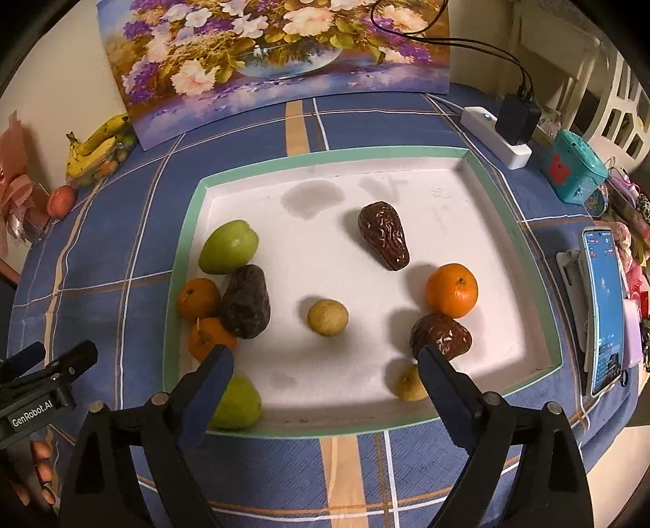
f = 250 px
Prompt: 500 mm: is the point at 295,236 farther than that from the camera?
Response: no

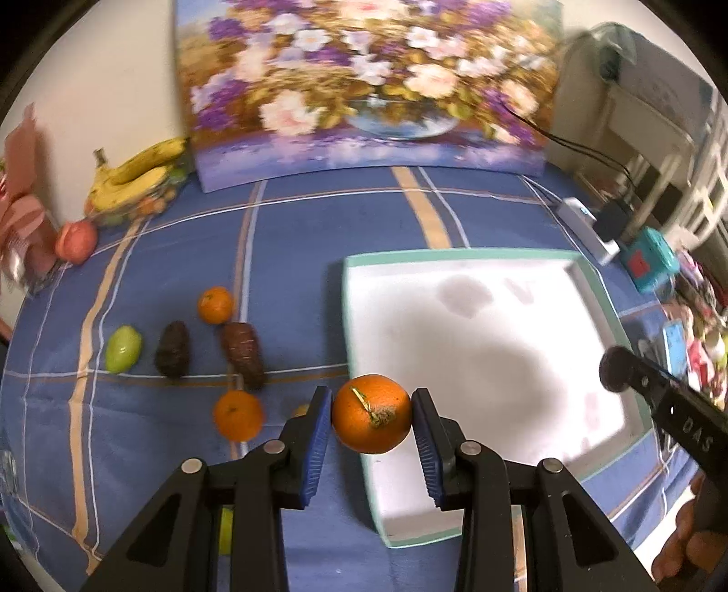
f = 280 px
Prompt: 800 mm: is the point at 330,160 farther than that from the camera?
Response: no

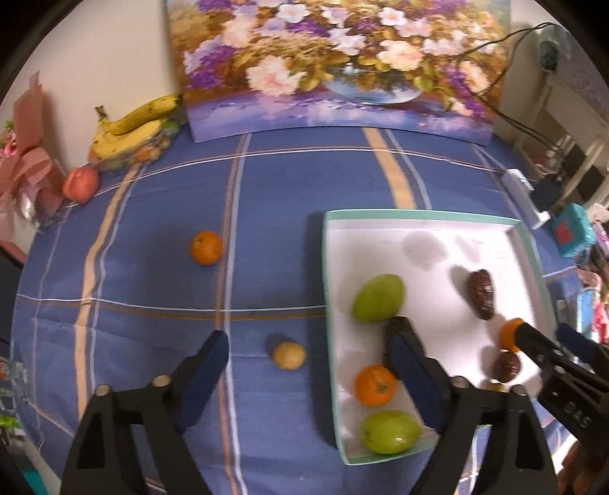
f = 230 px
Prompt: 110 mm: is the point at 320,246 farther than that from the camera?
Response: yes

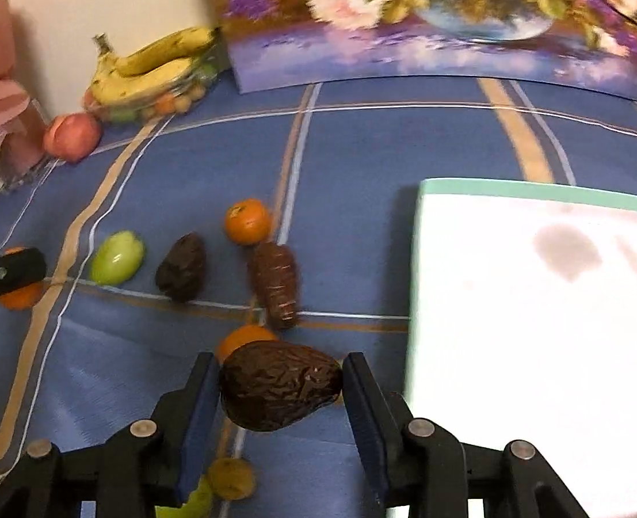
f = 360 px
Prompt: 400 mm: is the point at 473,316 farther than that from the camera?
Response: no

